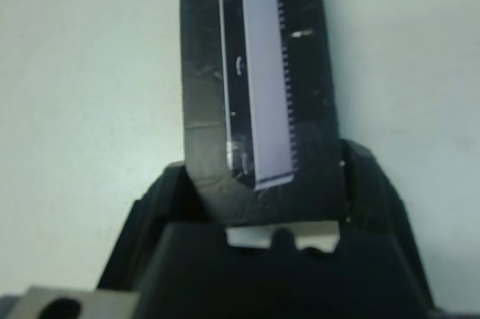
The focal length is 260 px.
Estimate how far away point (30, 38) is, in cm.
15.7
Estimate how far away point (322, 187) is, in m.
0.091
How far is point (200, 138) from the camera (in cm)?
9.9
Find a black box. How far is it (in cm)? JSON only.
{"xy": [264, 148], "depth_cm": 9.5}
